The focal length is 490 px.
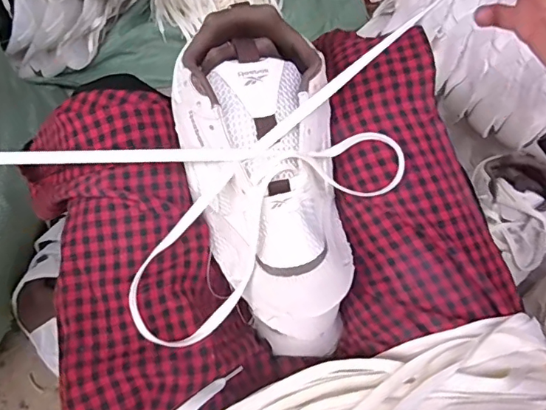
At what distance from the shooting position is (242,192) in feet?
1.11

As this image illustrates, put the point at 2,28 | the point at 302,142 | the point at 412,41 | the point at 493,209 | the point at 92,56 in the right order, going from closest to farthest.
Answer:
the point at 302,142 < the point at 412,41 < the point at 493,209 < the point at 2,28 < the point at 92,56

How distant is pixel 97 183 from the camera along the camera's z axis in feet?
1.09

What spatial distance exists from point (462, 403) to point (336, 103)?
0.22 metres

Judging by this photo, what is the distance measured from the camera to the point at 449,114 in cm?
74.9

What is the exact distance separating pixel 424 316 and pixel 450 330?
0.02 meters

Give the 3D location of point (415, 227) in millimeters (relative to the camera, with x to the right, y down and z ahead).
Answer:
(98, 14, 355)

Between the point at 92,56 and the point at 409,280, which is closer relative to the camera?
the point at 409,280

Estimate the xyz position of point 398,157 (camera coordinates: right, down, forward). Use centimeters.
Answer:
(8.9, -3.6, 36.0)

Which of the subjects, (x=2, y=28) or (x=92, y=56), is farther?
(x=92, y=56)

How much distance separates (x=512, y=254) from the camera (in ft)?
2.24

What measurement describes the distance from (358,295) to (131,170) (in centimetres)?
19.2

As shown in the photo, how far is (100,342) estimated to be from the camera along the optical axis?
1.089 feet

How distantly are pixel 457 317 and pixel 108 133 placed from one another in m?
0.28

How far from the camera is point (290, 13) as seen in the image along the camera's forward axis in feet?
3.07

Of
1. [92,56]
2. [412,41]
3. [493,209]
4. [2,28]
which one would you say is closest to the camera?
[412,41]

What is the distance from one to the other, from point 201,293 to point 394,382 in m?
0.14

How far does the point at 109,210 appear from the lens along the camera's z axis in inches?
13.37

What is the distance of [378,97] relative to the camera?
366 mm

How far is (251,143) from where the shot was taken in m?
0.34

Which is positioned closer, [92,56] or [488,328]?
[488,328]

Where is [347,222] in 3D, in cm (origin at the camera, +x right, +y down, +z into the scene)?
(5.5, 1.2, 38.4)

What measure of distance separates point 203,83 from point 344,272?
0.16m
